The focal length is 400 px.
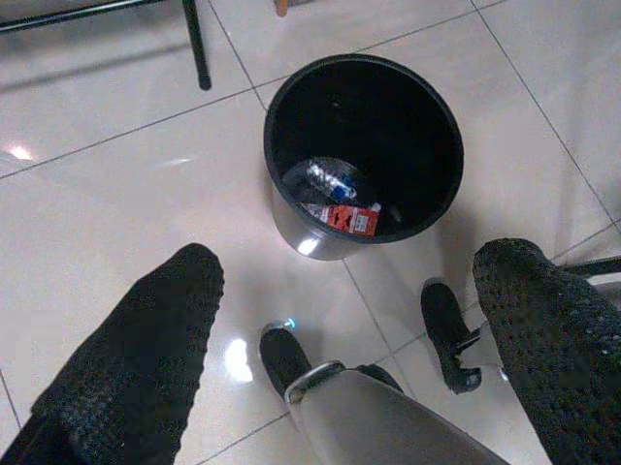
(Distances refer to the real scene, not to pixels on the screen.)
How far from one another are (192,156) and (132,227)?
15.8cm

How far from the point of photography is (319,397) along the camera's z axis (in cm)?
27.3

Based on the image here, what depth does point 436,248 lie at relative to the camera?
0.720 metres

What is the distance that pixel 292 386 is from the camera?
32.2 centimetres

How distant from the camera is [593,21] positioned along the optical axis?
913 millimetres

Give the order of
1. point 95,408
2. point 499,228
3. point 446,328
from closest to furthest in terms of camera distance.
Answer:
point 95,408 → point 446,328 → point 499,228

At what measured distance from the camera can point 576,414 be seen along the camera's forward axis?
66 millimetres

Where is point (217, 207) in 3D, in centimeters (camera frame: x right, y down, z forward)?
(-16.4, -4.2, 67.9)

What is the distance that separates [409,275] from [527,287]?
2.089ft

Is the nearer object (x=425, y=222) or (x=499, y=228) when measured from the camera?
(x=425, y=222)

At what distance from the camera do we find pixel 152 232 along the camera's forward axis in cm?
65.5

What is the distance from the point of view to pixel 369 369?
12.59 inches

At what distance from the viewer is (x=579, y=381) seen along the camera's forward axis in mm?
64

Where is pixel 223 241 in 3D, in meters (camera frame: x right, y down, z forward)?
(-0.151, 0.016, 0.667)

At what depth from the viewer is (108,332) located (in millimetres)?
66

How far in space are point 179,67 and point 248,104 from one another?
5.67 inches

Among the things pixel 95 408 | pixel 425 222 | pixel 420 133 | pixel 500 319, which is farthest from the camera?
pixel 420 133

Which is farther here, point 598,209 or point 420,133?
point 598,209

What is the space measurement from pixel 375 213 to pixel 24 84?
25.46 inches

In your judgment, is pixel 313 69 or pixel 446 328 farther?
pixel 446 328

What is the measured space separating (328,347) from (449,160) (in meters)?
0.352

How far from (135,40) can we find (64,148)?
0.242 metres

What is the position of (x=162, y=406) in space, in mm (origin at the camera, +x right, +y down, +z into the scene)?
(-26, 30, 68)
